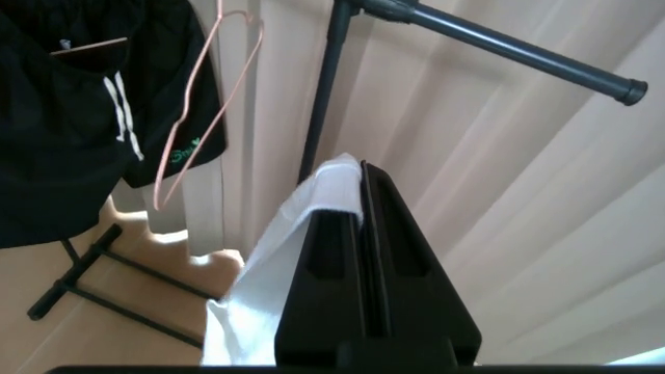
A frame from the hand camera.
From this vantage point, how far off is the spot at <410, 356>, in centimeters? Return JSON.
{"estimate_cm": 6.1}
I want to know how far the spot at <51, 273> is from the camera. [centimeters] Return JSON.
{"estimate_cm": 122.7}
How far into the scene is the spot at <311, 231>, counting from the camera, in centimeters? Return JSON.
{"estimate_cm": 10.0}
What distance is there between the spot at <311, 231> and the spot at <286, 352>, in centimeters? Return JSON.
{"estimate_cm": 3.7}
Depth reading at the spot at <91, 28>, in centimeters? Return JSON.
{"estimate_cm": 54.9}
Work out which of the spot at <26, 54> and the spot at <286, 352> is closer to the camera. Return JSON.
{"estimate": "spot at <286, 352>"}
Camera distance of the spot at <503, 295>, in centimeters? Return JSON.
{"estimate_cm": 102.7}
